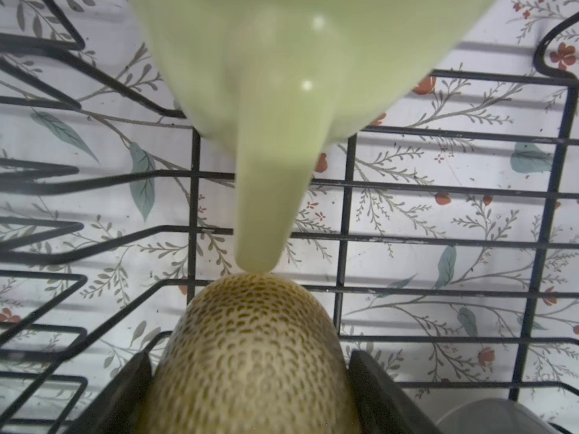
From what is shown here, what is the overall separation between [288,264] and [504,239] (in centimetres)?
13.5

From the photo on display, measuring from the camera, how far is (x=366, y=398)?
0.258 ft

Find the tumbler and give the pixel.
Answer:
(249, 321)

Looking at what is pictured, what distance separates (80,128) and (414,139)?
190mm

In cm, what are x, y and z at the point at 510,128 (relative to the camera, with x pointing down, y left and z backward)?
(-4.8, -12.7, -17.5)

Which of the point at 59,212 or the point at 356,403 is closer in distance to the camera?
the point at 356,403

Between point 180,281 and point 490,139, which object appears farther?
point 490,139

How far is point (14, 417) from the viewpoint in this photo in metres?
0.15

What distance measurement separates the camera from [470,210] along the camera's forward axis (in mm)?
178

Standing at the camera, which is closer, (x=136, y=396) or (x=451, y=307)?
(x=136, y=396)

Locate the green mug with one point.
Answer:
[290, 53]

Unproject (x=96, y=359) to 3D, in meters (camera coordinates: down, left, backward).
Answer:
(0.083, 0.120, -0.152)

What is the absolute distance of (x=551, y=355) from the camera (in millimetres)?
202

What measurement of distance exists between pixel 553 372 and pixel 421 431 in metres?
0.21

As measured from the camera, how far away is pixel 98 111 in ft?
0.44

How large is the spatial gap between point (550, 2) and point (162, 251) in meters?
0.25

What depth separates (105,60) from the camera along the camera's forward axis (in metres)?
0.13

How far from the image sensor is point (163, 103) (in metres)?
0.14

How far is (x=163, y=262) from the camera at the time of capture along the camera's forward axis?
15.1cm
